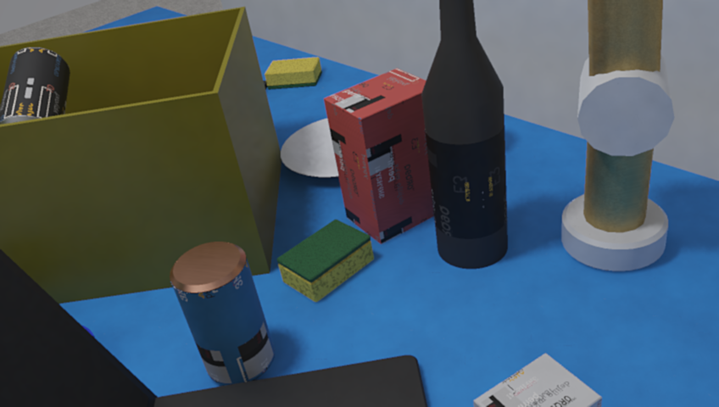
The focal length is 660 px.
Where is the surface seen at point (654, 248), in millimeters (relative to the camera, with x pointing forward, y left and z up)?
(646, -286, -44)

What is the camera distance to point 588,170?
645 mm

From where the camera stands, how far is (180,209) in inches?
26.97

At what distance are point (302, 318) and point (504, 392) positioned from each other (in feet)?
0.760

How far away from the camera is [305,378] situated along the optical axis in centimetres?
58.8

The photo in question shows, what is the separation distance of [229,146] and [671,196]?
0.490 m

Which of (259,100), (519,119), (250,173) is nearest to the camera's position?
(250,173)

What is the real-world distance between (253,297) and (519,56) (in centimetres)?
74.7

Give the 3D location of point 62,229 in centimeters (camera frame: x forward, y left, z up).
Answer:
(69.2, 30.9, -2.7)

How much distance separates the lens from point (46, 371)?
48.5 centimetres

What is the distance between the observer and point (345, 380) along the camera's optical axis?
0.580m

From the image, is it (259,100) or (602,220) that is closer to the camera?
(602,220)

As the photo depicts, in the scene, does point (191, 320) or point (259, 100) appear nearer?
point (191, 320)

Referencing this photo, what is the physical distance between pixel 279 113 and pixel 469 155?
0.525 metres

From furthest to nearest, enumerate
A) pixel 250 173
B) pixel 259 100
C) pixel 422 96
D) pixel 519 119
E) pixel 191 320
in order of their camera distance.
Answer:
1. pixel 519 119
2. pixel 259 100
3. pixel 250 173
4. pixel 422 96
5. pixel 191 320

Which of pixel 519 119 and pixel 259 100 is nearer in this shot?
pixel 259 100

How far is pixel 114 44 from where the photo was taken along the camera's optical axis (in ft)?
2.774

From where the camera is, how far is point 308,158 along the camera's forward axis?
92.8 centimetres

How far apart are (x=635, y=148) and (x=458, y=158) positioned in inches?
6.09

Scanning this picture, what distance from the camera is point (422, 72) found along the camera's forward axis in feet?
4.418

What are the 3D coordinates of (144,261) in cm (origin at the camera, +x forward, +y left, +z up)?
(72.0, 23.3, -6.3)

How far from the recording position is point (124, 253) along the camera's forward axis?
28.05 inches

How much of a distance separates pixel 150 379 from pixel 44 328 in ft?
0.501
